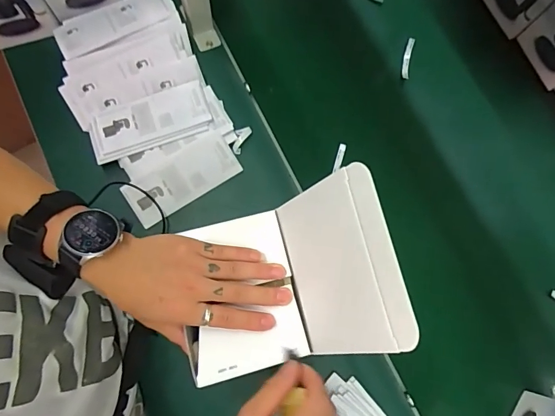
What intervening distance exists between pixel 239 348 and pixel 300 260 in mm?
102

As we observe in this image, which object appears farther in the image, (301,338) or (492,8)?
(492,8)

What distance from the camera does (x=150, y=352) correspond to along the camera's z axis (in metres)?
0.562

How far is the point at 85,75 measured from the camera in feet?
2.115

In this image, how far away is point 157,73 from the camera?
0.661 metres

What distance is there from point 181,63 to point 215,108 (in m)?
0.092

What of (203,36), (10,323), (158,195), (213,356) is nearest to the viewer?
(10,323)

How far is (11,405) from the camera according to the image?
311 mm

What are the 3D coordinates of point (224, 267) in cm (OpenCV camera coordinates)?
(-5.1, 5.7, 39.0)

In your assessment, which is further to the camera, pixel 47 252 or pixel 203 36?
pixel 203 36

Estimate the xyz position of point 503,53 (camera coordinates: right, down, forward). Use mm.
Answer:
(420, -287, 761)

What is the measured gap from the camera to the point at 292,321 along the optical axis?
403mm

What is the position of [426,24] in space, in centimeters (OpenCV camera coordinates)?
(28.9, -35.6, 79.5)

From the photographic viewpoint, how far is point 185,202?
65.3 centimetres

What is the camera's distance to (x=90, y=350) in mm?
407

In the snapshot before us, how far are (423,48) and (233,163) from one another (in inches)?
17.58

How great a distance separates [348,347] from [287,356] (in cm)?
7.1

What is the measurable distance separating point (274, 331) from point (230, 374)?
2.21 inches

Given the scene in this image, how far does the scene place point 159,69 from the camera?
0.661m

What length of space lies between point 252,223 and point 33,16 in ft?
1.748

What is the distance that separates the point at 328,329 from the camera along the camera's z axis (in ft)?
1.214

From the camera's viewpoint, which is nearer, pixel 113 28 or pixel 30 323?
pixel 30 323

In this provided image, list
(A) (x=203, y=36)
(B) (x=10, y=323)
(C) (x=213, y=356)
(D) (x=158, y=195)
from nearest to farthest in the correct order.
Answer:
(B) (x=10, y=323)
(C) (x=213, y=356)
(D) (x=158, y=195)
(A) (x=203, y=36)
